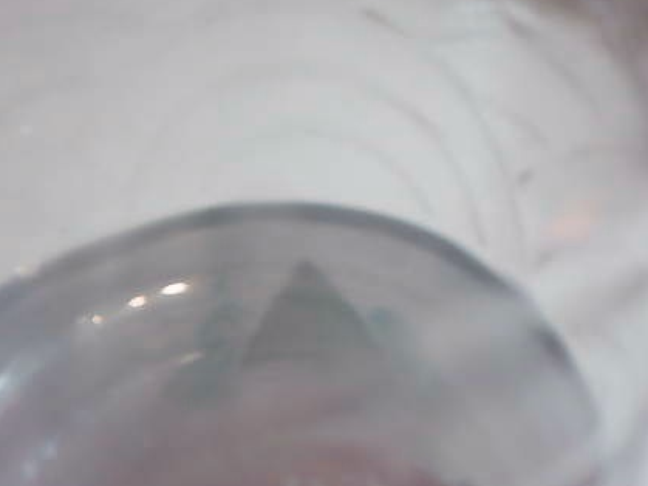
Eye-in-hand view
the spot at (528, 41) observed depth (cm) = 43
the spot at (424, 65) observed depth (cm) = 39
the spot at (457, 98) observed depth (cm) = 38
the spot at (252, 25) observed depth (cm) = 38
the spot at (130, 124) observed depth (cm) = 31
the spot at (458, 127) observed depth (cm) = 36
